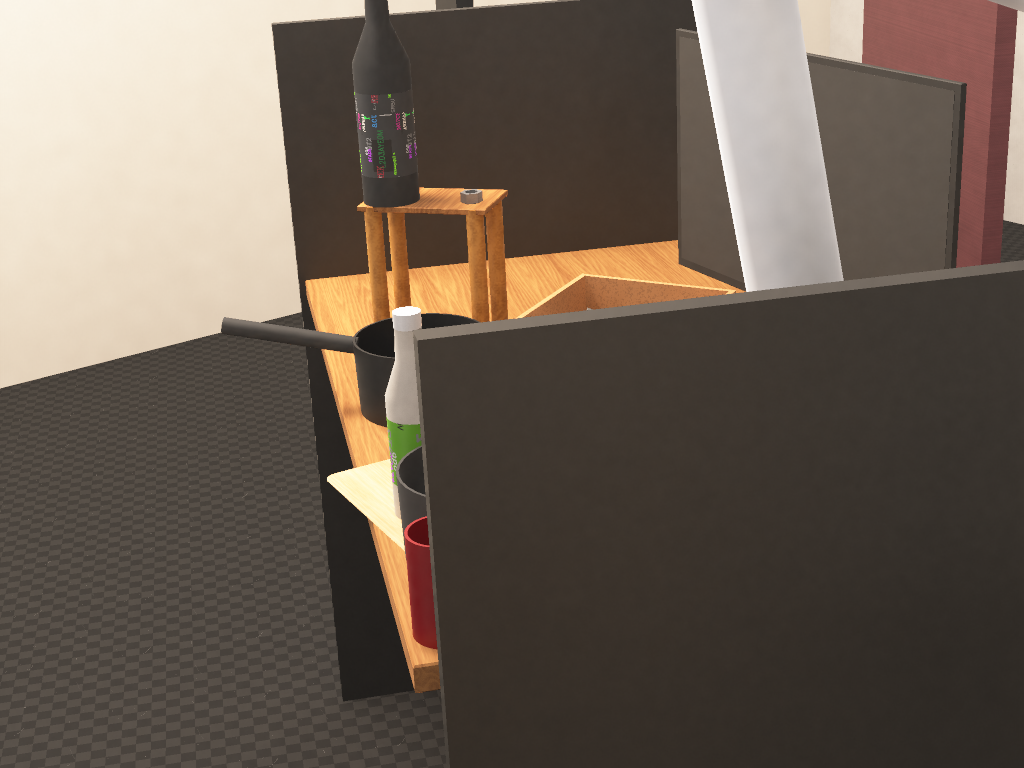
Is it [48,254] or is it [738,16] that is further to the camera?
[48,254]

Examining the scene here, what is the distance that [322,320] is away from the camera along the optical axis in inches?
91.16

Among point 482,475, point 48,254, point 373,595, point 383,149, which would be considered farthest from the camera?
point 48,254

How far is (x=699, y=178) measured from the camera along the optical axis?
2117 millimetres

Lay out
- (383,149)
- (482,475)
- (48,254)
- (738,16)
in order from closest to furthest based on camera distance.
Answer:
(482,475) < (738,16) < (383,149) < (48,254)

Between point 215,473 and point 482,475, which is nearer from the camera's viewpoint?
point 482,475

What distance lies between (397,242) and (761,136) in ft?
3.203

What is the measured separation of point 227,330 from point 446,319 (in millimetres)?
283

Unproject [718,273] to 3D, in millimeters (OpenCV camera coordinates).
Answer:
(285, -152, 2127)

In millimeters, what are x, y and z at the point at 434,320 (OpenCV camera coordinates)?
(-102, -83, 2025)

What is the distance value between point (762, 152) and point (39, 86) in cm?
337.8

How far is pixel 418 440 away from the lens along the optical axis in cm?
163.1

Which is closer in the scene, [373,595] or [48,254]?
[373,595]

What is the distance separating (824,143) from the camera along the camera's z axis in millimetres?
1867

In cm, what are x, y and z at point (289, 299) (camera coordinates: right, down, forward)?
(-70.0, -26.6, 485.6)

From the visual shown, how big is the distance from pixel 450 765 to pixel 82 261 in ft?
11.815

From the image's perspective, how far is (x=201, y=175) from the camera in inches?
179.84

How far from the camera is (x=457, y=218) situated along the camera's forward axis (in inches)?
99.40

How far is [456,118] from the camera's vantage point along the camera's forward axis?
2.466m

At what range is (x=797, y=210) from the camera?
1.272m

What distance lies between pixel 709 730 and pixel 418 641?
0.388m

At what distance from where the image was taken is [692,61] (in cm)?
207.1

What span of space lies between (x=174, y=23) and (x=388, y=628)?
2.310m
